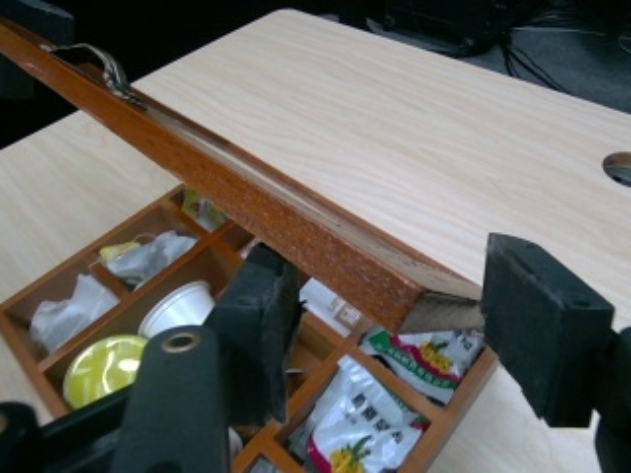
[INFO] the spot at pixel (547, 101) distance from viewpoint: 44 cm
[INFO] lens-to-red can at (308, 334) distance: Not found
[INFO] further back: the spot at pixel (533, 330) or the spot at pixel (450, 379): The spot at pixel (450, 379)
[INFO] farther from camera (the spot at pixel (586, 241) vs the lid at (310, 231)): The spot at pixel (586, 241)
